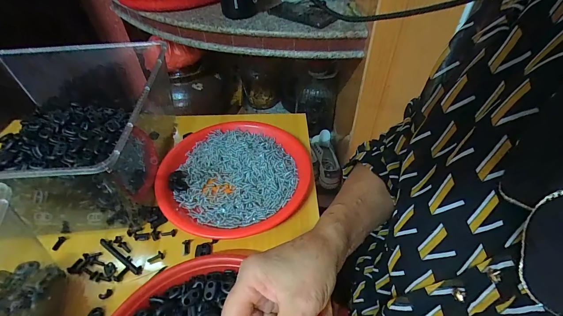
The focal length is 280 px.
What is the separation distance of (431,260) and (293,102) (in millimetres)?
1175

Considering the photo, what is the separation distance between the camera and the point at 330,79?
41.03 inches

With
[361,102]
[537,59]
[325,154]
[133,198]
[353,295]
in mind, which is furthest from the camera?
[325,154]

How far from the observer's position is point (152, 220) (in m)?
0.39

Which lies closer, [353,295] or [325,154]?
[353,295]

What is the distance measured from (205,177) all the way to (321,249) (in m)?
0.27

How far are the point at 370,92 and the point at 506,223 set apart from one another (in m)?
0.60

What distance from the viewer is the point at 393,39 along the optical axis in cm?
62.6

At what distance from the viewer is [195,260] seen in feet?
1.08

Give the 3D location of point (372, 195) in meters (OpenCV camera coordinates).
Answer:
(0.102, 0.042, 0.313)

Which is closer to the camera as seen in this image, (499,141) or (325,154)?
(499,141)

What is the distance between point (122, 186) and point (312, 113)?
871 mm

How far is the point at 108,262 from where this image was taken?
1.168ft

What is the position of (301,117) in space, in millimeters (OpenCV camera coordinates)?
(43, -86, 594)

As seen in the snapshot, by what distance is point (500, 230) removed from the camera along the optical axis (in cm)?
17.9

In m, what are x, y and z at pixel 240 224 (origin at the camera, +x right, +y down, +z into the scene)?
(-0.055, 0.090, 0.379)

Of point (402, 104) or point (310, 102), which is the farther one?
point (310, 102)

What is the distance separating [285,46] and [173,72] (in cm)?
47.4

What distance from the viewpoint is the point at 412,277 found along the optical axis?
21.8 cm

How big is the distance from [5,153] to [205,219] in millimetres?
316

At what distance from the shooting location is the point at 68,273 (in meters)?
0.34

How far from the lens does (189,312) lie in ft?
0.99

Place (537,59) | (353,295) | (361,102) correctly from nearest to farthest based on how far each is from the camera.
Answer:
(537,59), (353,295), (361,102)
